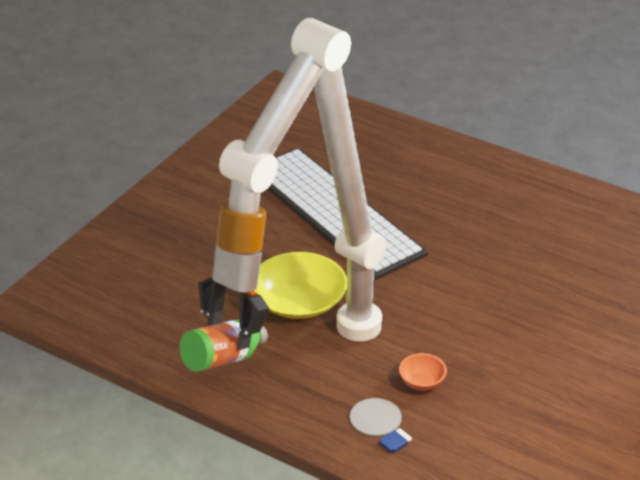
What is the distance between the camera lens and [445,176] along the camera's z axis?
3213 mm

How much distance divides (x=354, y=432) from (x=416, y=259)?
47.8cm

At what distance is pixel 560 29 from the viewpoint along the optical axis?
521.0cm

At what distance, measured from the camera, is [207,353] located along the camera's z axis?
2431mm

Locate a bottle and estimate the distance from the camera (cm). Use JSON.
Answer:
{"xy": [216, 345], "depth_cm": 244.5}

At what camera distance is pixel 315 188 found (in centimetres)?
315.2

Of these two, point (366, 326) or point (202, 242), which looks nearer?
point (366, 326)

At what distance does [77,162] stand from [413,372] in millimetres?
2122

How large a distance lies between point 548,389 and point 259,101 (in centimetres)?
106.6

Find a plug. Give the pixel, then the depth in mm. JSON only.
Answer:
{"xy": [395, 440], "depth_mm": 2603}

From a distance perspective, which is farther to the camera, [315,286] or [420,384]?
[315,286]

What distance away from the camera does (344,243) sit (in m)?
2.703

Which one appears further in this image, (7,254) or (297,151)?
(7,254)

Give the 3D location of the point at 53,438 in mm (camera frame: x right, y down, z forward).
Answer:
(-641, 478, 3713)

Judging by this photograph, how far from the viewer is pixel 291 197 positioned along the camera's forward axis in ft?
10.267

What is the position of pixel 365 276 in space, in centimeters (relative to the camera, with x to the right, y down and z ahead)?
(8.1, 6.5, 273.8)

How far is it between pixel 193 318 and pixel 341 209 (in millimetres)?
409

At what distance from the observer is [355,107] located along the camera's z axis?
341.7 centimetres

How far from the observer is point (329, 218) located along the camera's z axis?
307.4 centimetres
